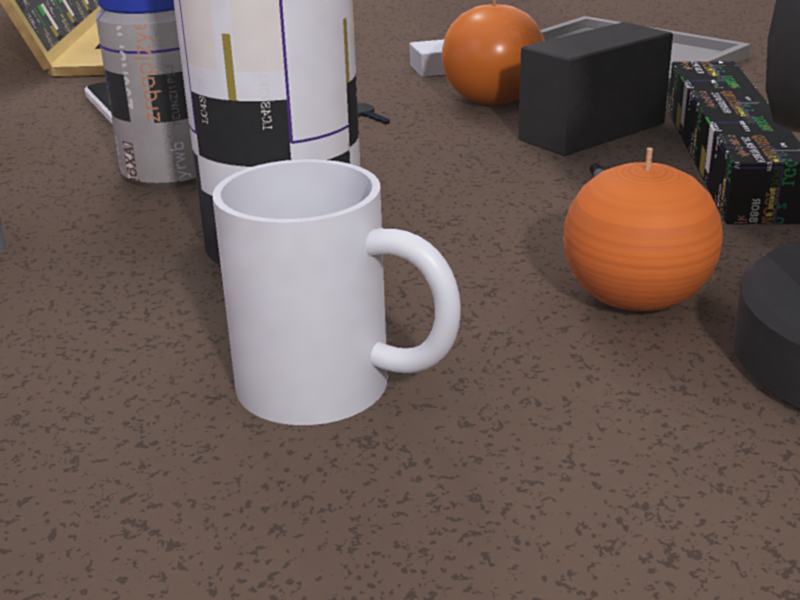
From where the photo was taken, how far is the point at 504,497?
0.376m

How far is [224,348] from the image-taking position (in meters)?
0.476

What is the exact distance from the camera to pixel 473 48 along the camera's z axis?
744mm

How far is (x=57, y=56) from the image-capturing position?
2.944 feet

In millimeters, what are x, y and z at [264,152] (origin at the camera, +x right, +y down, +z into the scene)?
(-66, -72, 509)

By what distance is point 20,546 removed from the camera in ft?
1.180

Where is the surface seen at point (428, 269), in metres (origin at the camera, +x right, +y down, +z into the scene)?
(0.011, -0.011, 0.389)

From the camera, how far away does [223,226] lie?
1.292 ft

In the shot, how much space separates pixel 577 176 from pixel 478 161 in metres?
0.068

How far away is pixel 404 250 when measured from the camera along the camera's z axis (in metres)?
0.390

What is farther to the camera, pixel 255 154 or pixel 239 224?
pixel 255 154

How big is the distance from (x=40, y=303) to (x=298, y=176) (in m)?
0.169

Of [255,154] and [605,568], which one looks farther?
[255,154]

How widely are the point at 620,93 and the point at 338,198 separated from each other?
32.6 centimetres

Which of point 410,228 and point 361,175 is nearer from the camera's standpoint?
point 361,175

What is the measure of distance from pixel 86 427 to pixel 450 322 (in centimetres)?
15.5

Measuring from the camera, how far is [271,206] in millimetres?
438
